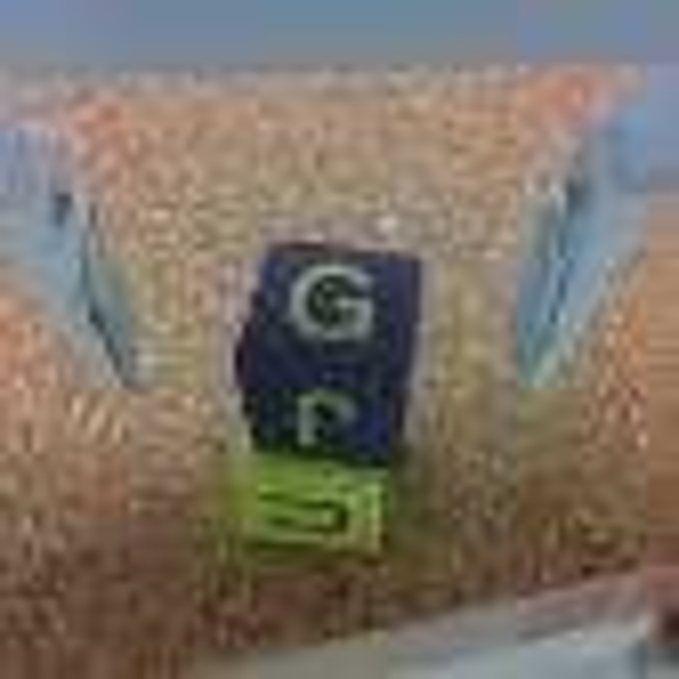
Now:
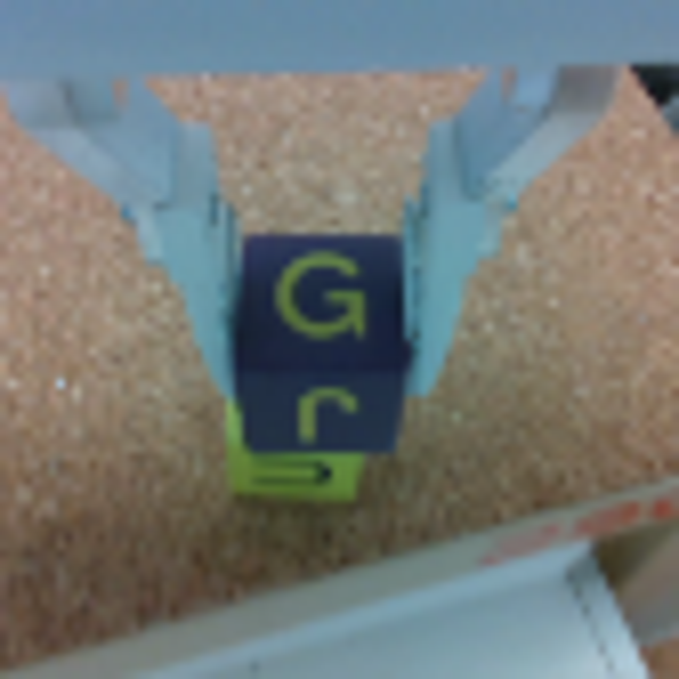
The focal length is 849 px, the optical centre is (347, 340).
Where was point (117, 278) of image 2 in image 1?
[146, 307]
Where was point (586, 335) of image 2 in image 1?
[647, 380]
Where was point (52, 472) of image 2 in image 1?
[60, 505]
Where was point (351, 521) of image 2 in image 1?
[374, 576]
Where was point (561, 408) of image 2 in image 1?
[617, 459]
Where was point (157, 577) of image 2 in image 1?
[158, 626]
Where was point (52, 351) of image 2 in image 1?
[73, 379]
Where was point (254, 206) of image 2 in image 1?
[293, 236]
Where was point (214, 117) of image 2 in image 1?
[259, 146]
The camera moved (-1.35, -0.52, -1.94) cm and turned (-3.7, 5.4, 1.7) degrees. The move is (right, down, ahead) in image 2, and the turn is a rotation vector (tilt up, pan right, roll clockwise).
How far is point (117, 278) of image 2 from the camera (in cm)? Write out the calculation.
Same point in image 1: (146, 307)
Lens distortion: small
Corrected for the turn = (146, 307) rotated by (3.7, -5.4, -1.7) degrees = (56, 258)
Parallax in x = 56 - 117 = -61 px
Pixels from centre = 56 - 347 = -291 px
Depth = (focal length · move right - pixels from centre · move ahead) / parallax = (849 · (-1.35) - (-291) · (-1.94)) / (-61) = (-1146.15 - 564.54) / (-61) = -1710.69 / (-61) = 28.0 cm
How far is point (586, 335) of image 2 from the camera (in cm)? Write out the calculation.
Same point in image 1: (647, 380)
Lens distortion: small
Corrected for the turn = (647, 380) rotated by (3.7, -5.4, -1.7) degrees = (560, 317)
Parallax in x = 560 - 586 = -26 px
Pixels from centre = 560 - 347 = 213 px
Depth = (focal length · move right - pixels from centre · move ahead) / parallax = (849 · (-1.35) - 213 · (-1.94)) / (-26) = (-1146.15 - (-413.22)) / (-26) = -732.93 / (-26) = 28.2 cm
